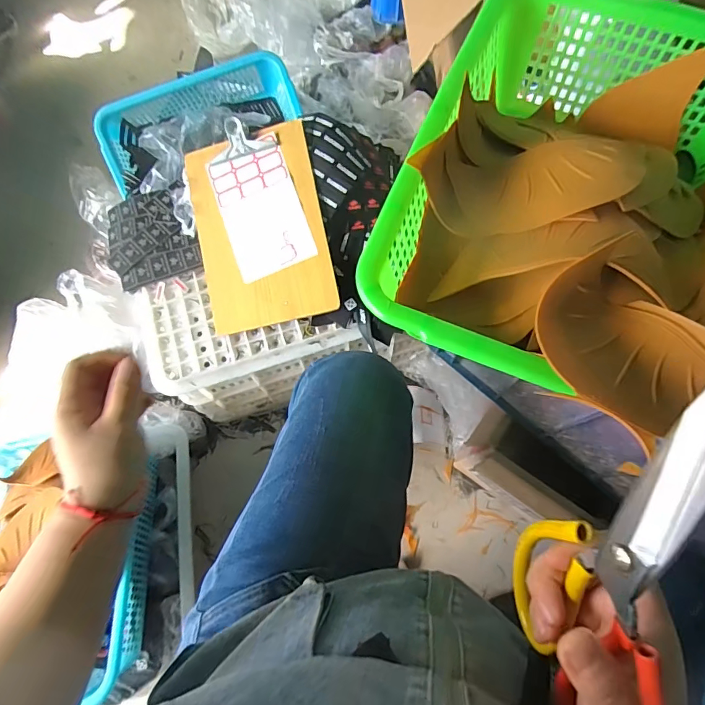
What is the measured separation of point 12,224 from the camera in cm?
104.0

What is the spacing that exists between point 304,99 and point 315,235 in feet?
1.681

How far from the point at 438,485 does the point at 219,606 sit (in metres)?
0.546

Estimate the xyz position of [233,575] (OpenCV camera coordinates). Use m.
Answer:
(-0.110, 0.205, 0.411)

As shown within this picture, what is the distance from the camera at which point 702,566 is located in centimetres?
51.8

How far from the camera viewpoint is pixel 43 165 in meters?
1.083

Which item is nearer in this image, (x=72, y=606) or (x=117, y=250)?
(x=72, y=606)

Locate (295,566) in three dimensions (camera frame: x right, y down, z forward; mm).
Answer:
(-51, 191, 399)

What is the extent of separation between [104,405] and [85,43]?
142.3 centimetres

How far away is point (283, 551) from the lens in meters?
0.404

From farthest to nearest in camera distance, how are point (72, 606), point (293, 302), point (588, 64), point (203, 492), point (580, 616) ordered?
point (203, 492)
point (293, 302)
point (588, 64)
point (72, 606)
point (580, 616)

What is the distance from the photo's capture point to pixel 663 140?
0.472 meters

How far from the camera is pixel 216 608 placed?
1.327 feet

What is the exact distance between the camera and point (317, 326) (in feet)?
2.269

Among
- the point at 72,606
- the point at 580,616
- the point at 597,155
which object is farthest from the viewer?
the point at 597,155

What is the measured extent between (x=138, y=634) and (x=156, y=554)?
0.114 metres

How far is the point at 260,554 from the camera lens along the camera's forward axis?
0.408 metres

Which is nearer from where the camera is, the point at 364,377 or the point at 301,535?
the point at 301,535

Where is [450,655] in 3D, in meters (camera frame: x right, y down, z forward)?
(0.063, 0.195, 0.285)

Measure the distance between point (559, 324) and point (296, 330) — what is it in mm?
457

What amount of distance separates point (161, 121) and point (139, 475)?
85.3 centimetres

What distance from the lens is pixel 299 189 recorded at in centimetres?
66.7

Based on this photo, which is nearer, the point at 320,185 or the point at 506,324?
the point at 506,324
